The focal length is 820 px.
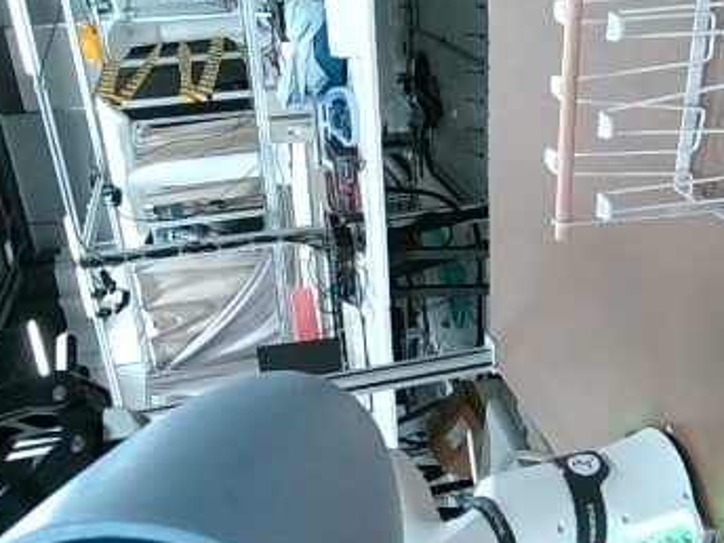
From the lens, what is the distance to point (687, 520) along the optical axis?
2.936ft

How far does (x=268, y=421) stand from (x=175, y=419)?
0.02 m

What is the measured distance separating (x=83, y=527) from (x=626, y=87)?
0.96 meters

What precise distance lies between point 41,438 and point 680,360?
75.6 centimetres

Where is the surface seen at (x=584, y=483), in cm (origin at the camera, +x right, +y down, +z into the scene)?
(25.7, 24.5, 91.0)

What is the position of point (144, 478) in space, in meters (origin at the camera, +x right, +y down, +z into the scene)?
(-0.036, 0.034, 0.136)

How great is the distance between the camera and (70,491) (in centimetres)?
14.0

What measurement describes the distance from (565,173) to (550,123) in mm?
465

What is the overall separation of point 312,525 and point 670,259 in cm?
86.7

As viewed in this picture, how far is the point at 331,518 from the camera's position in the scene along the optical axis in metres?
0.14

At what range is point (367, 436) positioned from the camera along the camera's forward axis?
0.18m

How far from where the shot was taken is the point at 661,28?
86.8 centimetres

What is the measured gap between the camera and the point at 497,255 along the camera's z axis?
1552 millimetres

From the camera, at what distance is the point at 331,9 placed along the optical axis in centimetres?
268.0

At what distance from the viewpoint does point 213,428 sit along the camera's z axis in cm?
15.7

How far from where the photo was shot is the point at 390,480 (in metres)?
0.18

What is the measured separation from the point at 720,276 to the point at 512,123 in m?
0.62

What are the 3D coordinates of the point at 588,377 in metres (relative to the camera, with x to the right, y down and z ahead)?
(0.343, 0.161, 1.198)
